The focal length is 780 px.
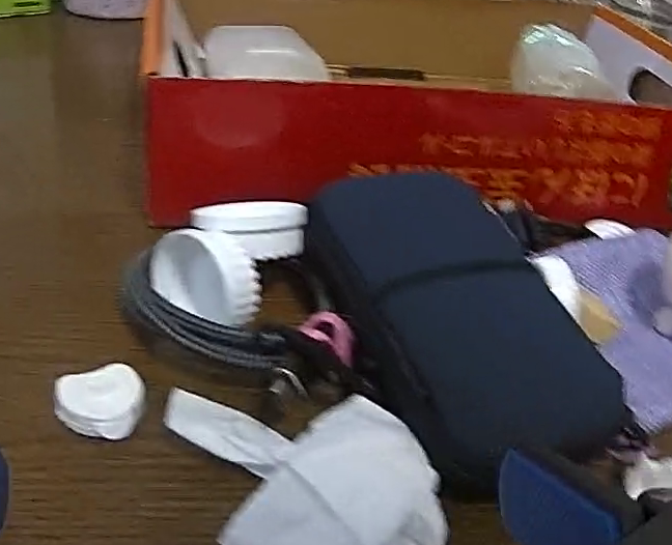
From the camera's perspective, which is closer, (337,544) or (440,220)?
(337,544)

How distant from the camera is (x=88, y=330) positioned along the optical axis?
0.28m

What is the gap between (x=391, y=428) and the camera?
0.22 metres

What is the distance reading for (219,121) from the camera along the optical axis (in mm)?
314

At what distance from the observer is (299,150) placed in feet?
1.07

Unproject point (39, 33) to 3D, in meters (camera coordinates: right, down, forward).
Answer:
(-0.246, -0.202, 0.595)

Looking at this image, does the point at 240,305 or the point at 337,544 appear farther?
the point at 240,305

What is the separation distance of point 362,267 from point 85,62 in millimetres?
371

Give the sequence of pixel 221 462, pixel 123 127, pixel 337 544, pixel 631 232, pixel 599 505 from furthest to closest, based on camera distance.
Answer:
pixel 123 127 > pixel 631 232 > pixel 221 462 > pixel 337 544 > pixel 599 505

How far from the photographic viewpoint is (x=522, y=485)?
134 mm

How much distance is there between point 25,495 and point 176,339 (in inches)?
2.87

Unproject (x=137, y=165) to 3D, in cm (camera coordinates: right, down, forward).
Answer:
(-10.5, -5.7, 39.9)

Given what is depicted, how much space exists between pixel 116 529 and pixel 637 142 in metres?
0.29

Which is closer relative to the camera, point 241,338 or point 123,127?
point 241,338

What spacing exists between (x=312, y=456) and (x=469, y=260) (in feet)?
0.32

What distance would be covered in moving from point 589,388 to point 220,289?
0.409ft

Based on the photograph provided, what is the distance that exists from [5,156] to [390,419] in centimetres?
27.8

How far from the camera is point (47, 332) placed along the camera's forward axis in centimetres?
27.3

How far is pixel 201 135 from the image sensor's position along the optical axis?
316 millimetres

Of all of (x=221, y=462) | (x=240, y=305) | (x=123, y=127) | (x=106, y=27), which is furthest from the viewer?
(x=106, y=27)

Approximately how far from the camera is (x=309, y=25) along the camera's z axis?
1.725 feet

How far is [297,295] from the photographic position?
30.8 centimetres

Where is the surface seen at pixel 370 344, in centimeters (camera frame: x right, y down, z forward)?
(1.1, 2.3, 24.9)
